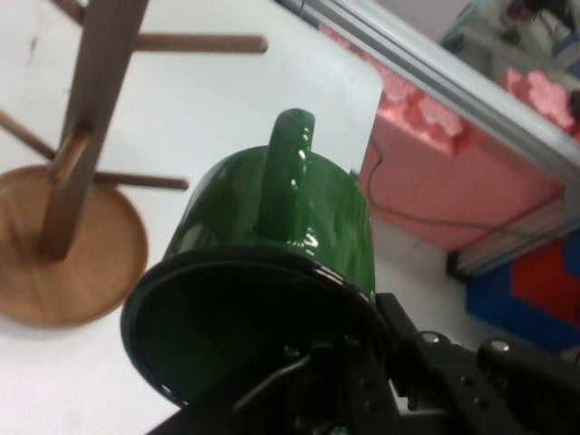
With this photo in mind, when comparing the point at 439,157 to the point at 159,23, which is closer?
the point at 159,23

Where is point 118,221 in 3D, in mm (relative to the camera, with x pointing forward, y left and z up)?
(509, 159, -4)

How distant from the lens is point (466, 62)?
197.3 centimetres

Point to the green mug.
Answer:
[273, 264]

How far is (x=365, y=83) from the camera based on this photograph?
77.7cm

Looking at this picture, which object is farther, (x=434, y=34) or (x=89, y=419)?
(x=434, y=34)

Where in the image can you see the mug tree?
(78, 172)

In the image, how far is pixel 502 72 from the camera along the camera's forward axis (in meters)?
2.058

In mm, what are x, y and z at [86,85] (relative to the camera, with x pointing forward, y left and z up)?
(272, 100, 65)

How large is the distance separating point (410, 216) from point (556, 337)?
0.520m

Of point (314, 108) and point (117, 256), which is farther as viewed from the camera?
point (314, 108)

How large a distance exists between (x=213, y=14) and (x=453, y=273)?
105.3cm

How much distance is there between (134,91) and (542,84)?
893 mm

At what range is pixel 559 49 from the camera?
2.434m

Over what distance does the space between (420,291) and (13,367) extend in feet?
3.786

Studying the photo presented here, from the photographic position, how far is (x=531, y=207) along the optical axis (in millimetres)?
1306

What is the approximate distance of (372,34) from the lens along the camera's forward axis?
3.195ft

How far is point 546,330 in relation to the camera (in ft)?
4.813

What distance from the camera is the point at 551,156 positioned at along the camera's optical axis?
1.087m
